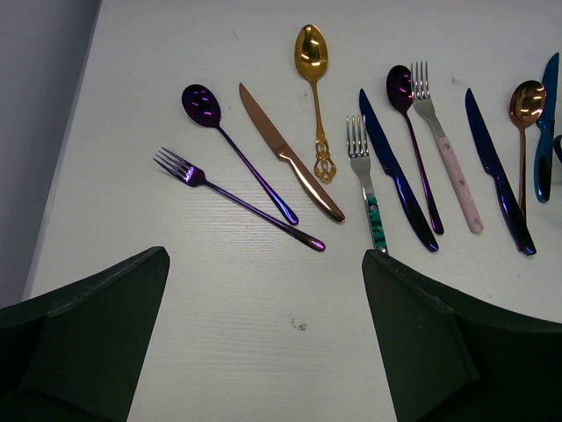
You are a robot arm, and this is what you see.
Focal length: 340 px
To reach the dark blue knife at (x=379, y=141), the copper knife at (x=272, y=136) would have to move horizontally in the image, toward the right.
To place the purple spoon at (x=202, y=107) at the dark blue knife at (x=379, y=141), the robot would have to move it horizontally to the right in the image.
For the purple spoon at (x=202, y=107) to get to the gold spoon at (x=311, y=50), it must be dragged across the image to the right.
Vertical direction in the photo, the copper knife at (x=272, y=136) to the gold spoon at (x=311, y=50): up.
